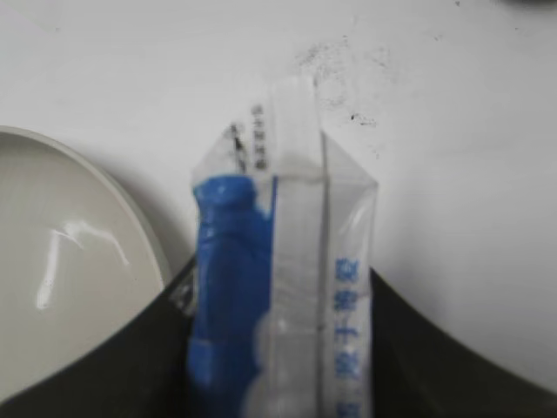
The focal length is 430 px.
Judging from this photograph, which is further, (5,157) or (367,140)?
(5,157)

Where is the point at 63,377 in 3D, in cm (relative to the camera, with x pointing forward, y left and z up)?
(6.5, 3.2, -2.8)

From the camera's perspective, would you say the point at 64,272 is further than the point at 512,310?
Yes

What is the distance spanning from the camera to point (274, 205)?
0.243ft

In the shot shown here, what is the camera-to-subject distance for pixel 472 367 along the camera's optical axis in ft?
0.218

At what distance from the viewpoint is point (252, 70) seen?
0.185m

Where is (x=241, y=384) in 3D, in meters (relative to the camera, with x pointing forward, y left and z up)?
(0.071, 0.006, -0.032)

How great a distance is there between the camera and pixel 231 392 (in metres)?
0.071

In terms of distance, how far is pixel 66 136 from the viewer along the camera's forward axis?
204 mm

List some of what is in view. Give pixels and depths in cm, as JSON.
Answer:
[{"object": "plate", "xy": [51, 260], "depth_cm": 19.4}]

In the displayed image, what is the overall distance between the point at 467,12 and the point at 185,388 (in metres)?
0.167

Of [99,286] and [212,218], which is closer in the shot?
[212,218]

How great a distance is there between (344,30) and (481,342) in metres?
0.131

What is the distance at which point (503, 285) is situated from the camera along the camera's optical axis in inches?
5.94

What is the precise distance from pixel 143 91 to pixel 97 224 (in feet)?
0.208

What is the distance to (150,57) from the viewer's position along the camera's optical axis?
0.198 m

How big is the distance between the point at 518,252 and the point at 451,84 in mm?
67

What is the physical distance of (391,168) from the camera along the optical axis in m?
0.165
